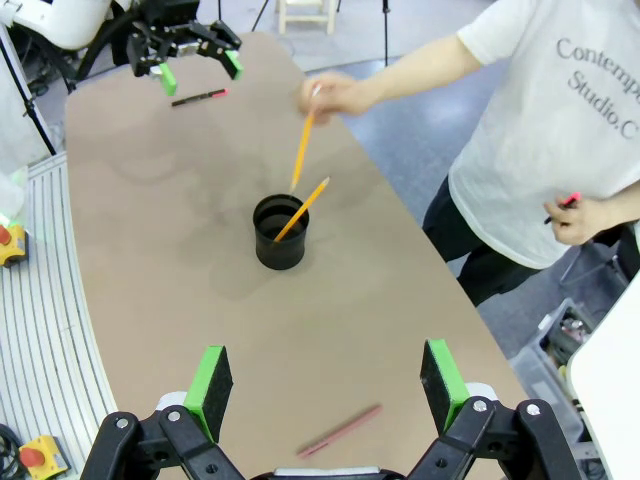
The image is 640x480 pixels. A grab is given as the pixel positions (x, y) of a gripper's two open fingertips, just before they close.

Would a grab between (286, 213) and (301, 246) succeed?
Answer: Yes

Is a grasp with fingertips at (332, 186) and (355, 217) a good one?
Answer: No

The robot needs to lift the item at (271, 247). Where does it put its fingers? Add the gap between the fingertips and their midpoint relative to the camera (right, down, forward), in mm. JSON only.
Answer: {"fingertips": [[286, 212], [307, 245]], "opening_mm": 62, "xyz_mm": [-34, -29, 521]}

